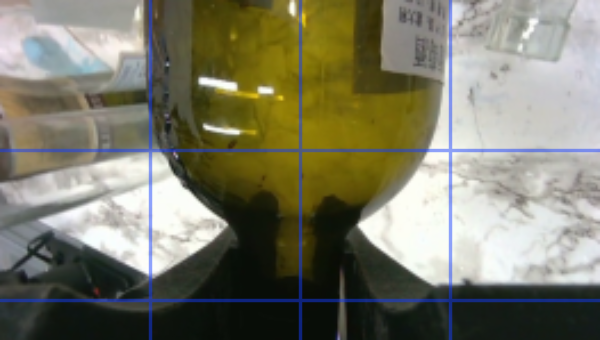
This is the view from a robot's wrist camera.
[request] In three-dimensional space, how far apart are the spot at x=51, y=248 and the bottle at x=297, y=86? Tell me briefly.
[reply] About 25.3 inches apart.
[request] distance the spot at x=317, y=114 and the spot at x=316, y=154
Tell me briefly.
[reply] Around 0.3 inches.
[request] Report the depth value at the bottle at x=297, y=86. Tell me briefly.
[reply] 2.9 inches, roughly.
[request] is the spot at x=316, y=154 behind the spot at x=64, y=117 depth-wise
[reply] Nope
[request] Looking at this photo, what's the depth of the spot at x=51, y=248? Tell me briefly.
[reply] Maybe 23.0 inches.
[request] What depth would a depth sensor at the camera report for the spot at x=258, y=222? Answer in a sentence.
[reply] The depth is 3.6 inches.
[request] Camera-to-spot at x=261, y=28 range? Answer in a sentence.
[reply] It's 2.8 inches away.
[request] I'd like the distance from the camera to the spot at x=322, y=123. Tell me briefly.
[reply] About 3.0 inches.
